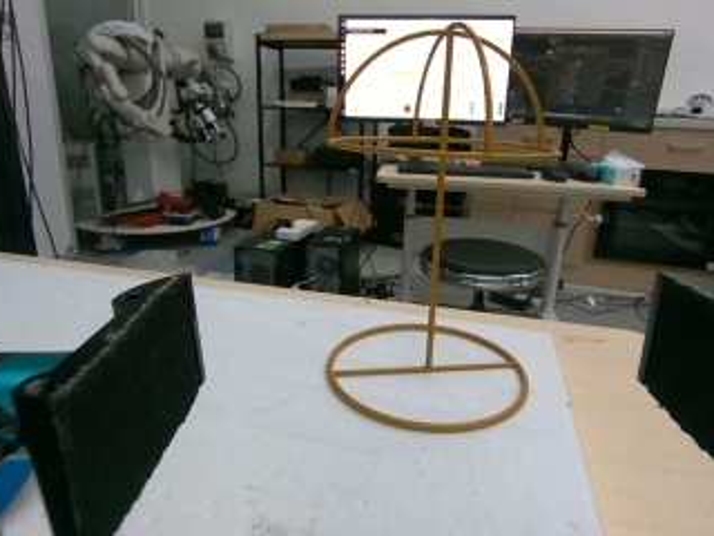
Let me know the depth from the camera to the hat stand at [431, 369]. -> 38.9 cm
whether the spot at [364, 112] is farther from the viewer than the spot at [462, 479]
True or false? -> true
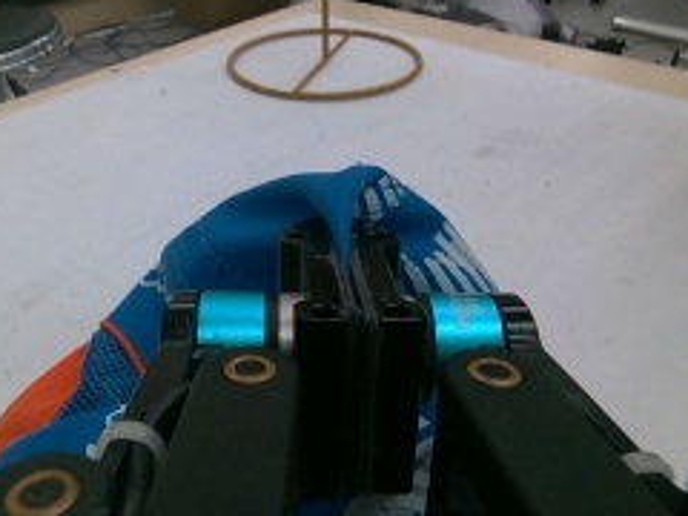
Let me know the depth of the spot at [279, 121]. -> 42.0 cm
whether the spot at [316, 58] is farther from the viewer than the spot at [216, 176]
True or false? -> true
